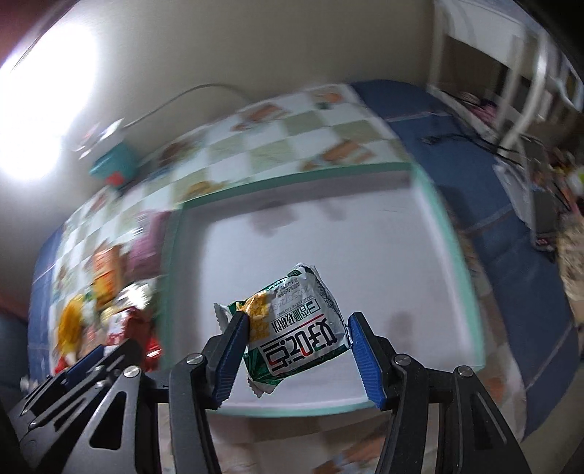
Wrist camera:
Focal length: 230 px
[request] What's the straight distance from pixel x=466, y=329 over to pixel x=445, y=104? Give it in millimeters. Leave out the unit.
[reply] 454
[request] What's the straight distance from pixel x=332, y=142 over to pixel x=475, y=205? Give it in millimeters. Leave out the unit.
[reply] 216
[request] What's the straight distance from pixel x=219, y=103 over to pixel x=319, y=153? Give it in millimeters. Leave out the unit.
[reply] 252
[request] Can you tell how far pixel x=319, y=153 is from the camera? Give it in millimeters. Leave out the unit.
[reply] 282
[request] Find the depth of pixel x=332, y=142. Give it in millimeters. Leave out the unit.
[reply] 287
